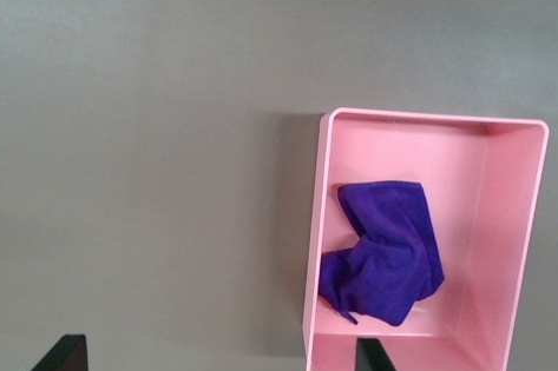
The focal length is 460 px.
With the gripper as reference, the cloth at (x=375, y=279) sits to the right.
Looking through the camera, the cloth at (x=375, y=279) is about 0.565 meters away.
